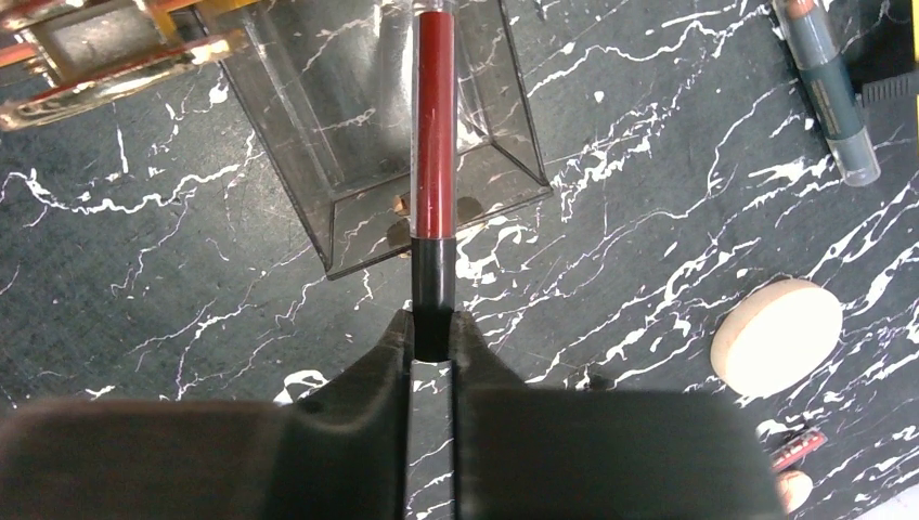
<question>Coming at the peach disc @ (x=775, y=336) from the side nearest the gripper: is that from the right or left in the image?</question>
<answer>left</answer>
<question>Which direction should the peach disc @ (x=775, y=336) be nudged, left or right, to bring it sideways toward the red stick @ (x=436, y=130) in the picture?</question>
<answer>left</answer>
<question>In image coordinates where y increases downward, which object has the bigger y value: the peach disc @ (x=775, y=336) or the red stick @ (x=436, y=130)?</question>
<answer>the peach disc</answer>
